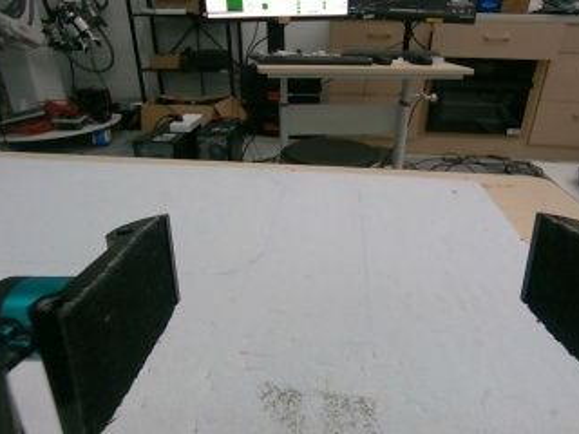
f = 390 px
1. From the camera's point of view, is pixel 67,113 or pixel 214,259 farther away?
pixel 67,113
2. From the camera's point of view, is pixel 567,150 or pixel 406,51 farther away?
pixel 567,150
3. From the camera's point of view, is pixel 543,163 or pixel 169,87 farther away?
pixel 169,87
4. Looking at this photo, what's the depth of pixel 436,49? I need it in feet.
around 7.4 feet
5. Between pixel 214,259 and pixel 436,49, what's the distance? I need it in feet.
around 7.9 feet
